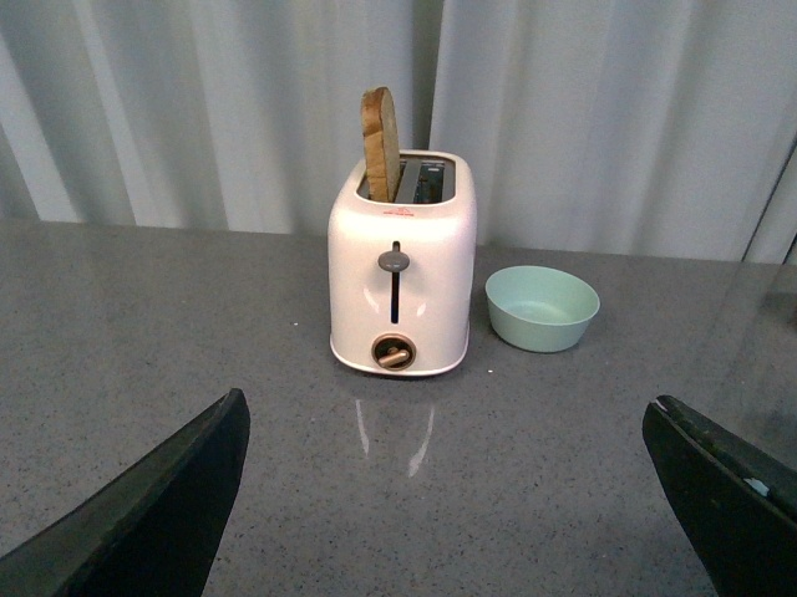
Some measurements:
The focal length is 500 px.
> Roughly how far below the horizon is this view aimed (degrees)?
roughly 30 degrees
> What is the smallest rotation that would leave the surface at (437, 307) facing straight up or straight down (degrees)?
roughly 88 degrees
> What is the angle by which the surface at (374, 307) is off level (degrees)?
roughly 90 degrees
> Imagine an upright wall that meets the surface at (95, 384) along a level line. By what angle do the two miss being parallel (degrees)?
roughly 90 degrees
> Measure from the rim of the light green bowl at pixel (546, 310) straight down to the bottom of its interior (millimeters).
roughly 43mm
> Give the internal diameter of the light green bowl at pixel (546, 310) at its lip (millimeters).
roughly 121mm
